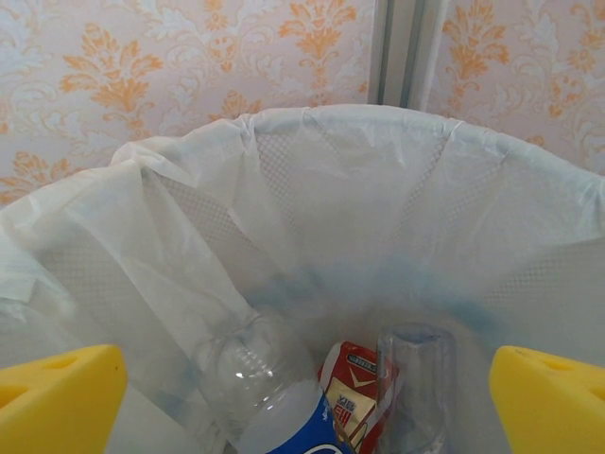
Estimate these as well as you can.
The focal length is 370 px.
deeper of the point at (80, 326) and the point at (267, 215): the point at (267, 215)
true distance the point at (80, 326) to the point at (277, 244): 114 mm
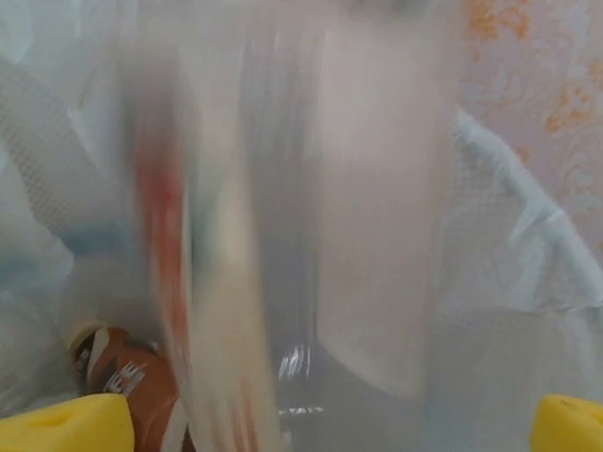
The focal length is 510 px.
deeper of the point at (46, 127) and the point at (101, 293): the point at (101, 293)
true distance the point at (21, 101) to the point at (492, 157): 154 mm
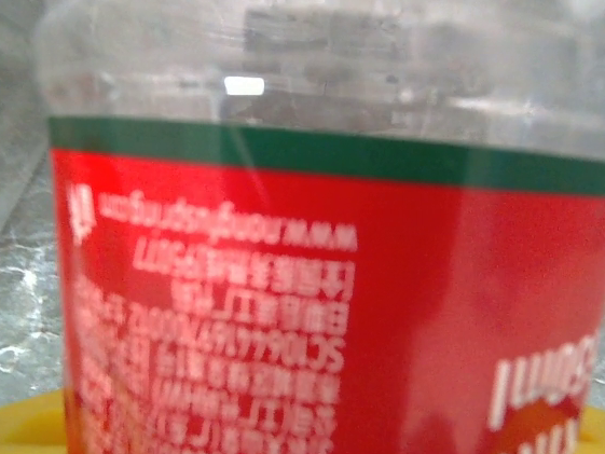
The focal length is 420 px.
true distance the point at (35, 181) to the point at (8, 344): 38 mm
